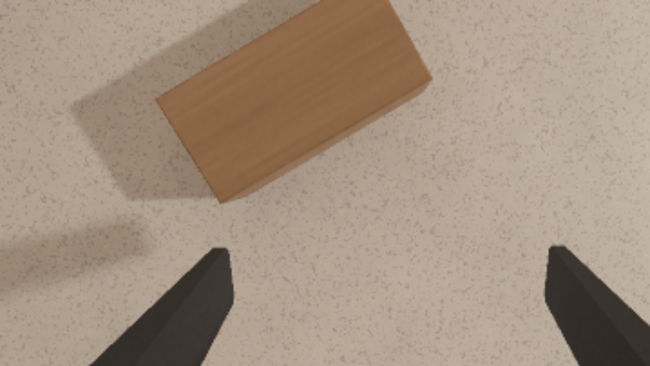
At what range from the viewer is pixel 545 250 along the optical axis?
0.203 m

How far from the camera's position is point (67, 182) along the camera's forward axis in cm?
22.1

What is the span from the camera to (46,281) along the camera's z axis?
0.733ft

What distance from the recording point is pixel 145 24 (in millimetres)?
215

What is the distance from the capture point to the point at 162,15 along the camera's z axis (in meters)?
0.214

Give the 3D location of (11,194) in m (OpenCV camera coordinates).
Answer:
(-0.123, 0.006, 0.223)

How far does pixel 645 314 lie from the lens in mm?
200

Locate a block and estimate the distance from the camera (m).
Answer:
[296, 89], 0.174 m

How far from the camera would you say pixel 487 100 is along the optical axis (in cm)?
20.3

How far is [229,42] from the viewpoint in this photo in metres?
0.212

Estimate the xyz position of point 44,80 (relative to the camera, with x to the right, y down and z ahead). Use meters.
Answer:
(-0.108, -0.039, 0.220)
